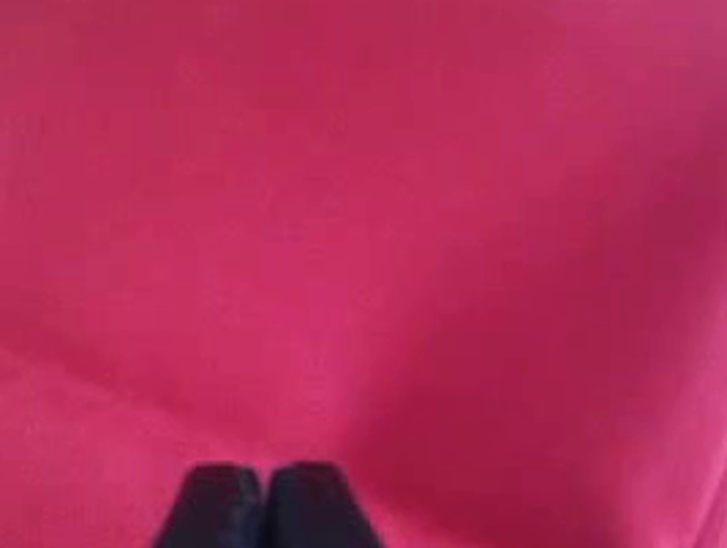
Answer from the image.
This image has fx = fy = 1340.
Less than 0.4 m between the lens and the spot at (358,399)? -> yes
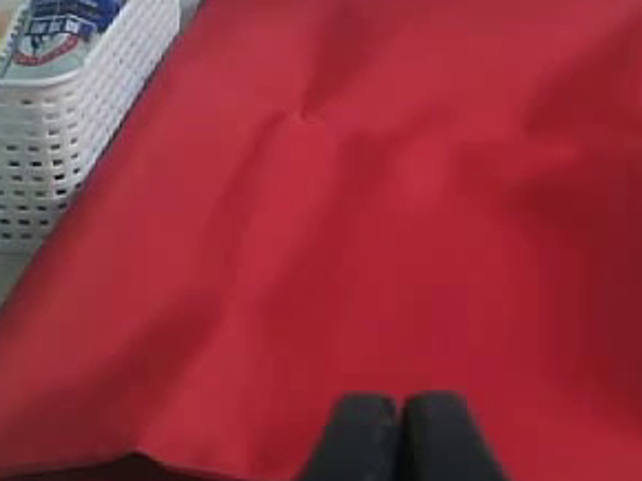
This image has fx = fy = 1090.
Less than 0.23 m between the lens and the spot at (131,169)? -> no
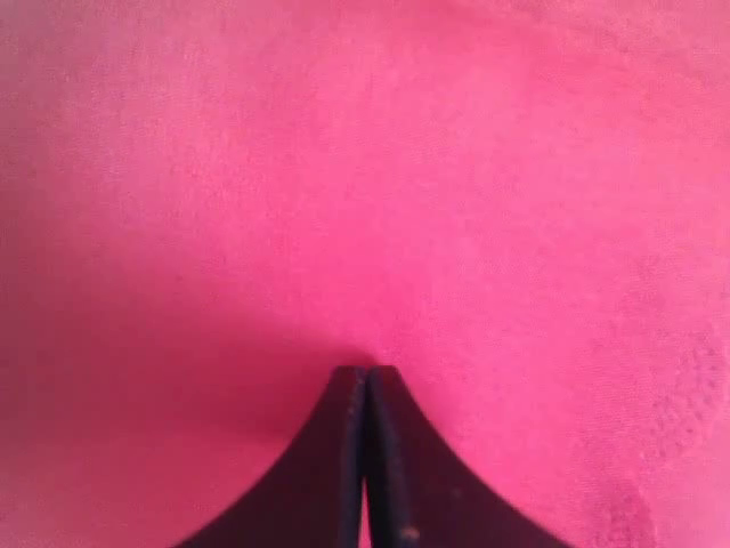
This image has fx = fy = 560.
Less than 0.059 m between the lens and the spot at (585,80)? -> no
